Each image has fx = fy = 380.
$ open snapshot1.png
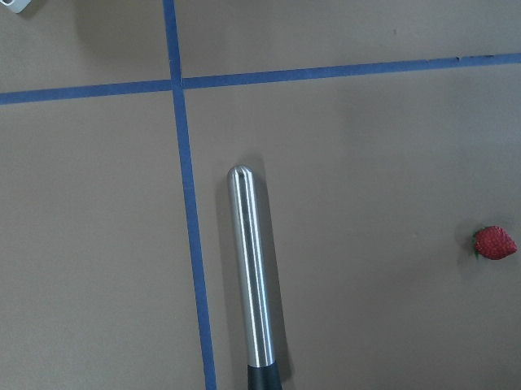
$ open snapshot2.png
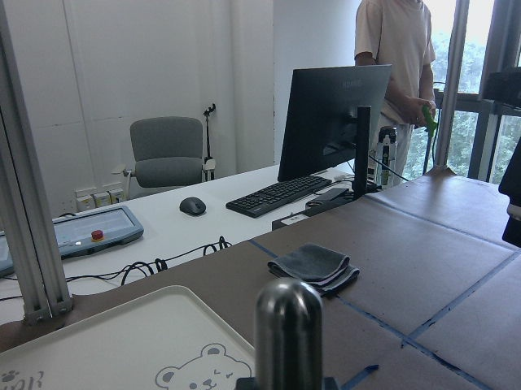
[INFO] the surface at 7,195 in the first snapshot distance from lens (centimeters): 32.1
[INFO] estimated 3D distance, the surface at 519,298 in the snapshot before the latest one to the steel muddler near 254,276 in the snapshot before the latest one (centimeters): 26.1
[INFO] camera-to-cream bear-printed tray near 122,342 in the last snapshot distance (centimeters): 54.9
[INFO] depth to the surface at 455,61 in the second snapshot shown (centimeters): 115.7
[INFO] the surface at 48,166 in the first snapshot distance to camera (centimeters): 32.4
